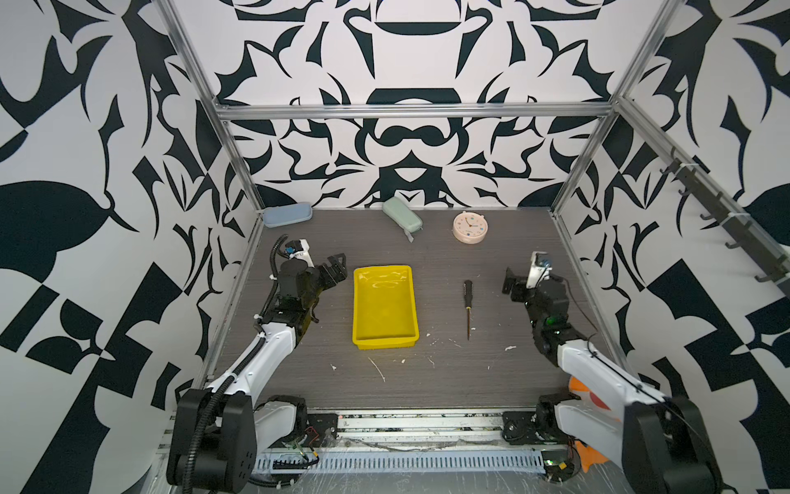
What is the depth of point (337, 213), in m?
1.21
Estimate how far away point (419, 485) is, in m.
0.69
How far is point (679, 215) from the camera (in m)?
0.74
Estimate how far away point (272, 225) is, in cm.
119.0
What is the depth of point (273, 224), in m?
1.20
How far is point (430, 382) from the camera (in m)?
0.83
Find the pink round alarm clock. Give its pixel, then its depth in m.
(469, 227), 1.142 m
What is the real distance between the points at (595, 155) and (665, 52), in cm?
31.8
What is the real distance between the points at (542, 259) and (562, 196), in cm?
59.2
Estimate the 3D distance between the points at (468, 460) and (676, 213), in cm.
76.3
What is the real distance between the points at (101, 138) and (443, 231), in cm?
94.9
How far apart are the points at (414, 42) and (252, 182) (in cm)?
74.5
